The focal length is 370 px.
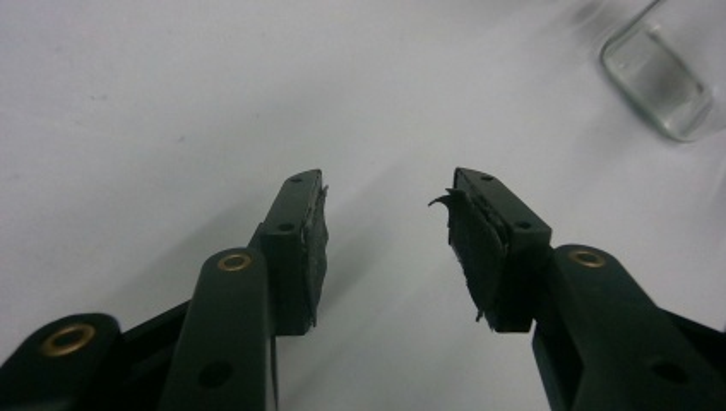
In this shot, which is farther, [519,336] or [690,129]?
[690,129]

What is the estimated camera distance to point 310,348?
0.129 m

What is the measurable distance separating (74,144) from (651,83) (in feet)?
0.960

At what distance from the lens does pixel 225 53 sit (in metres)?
0.158

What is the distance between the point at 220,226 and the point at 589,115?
19.4 centimetres

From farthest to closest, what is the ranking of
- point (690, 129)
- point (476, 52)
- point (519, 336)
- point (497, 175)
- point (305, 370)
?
1. point (690, 129)
2. point (476, 52)
3. point (497, 175)
4. point (519, 336)
5. point (305, 370)

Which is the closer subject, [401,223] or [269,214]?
[269,214]

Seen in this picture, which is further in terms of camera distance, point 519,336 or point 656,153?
point 656,153

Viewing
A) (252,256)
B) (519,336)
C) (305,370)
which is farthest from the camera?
(519,336)

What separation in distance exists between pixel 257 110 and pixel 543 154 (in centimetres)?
13.6

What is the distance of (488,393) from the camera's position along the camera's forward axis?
138 mm

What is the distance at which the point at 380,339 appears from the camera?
135mm

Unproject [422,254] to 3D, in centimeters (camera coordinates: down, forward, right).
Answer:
(2.0, 15.0, 2.4)

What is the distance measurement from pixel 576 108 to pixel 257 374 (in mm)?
210

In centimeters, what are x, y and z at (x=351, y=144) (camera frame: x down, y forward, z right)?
(-2.6, 15.8, -0.5)

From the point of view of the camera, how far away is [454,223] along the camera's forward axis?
0.336ft

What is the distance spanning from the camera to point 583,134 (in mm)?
193

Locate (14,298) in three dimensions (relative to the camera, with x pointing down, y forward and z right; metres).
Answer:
(0.028, 0.113, -0.107)

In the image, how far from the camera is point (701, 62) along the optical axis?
23.7 centimetres

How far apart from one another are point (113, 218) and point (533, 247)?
13.1 centimetres

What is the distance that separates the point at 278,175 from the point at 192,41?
0.229 ft

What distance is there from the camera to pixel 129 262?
12.4 centimetres

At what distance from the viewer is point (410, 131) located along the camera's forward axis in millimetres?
168
